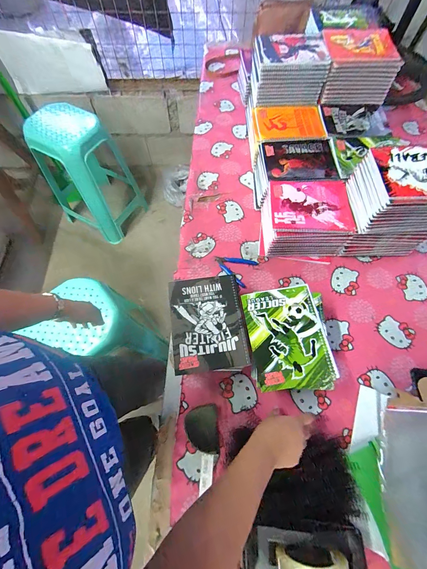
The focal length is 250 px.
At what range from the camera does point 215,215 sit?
2.540ft

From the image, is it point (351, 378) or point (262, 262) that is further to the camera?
point (262, 262)

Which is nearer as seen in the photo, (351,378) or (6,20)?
(351,378)

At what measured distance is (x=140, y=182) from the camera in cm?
175.8

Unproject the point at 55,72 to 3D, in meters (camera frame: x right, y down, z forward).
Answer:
(-0.752, -1.007, 1.213)

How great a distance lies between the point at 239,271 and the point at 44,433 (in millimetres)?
550

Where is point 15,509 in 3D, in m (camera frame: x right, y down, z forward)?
(-0.135, 0.154, 0.174)

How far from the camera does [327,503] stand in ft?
1.453

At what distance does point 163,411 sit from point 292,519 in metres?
0.299

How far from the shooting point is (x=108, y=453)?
257 mm

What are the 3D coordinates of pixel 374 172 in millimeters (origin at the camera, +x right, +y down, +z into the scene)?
(354, -246, 561)

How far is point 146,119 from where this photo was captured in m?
1.414

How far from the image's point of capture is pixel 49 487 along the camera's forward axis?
19.7 centimetres

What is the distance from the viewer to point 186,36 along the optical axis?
3.842 feet

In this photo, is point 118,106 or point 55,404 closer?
point 55,404

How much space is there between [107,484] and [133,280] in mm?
1321

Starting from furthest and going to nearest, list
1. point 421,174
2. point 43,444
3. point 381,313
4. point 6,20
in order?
point 6,20 → point 381,313 → point 421,174 → point 43,444

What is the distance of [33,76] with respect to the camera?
4.005ft

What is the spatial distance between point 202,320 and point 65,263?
1.310m

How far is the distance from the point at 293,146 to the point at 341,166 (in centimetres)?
14.6

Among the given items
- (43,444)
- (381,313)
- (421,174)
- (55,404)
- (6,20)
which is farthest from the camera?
(6,20)

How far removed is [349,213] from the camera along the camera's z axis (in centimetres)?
64.3

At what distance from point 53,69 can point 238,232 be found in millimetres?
1274
